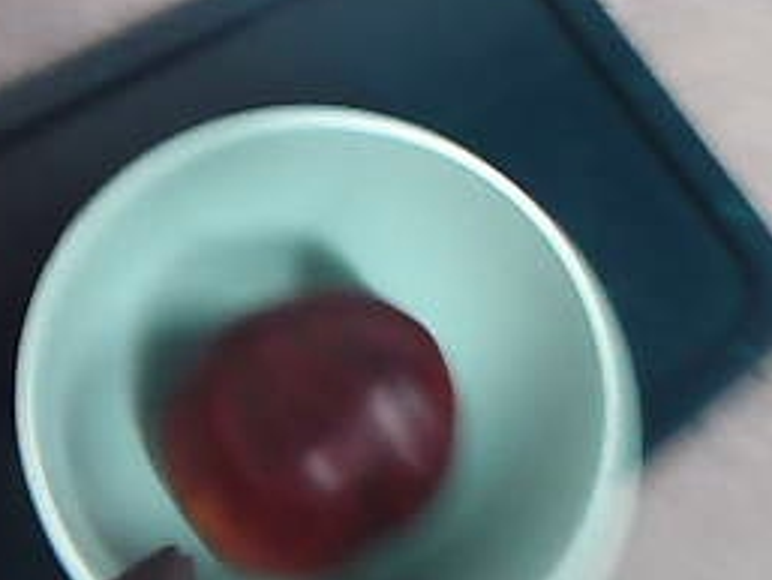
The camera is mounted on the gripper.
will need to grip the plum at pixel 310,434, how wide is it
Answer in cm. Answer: Looks like 6.4 centimetres.
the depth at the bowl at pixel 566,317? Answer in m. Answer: I'd say 0.305 metres.
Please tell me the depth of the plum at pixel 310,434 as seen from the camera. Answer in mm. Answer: Somewhere near 286 millimetres.
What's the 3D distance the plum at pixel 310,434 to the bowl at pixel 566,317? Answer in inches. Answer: My estimate is 2.4 inches.
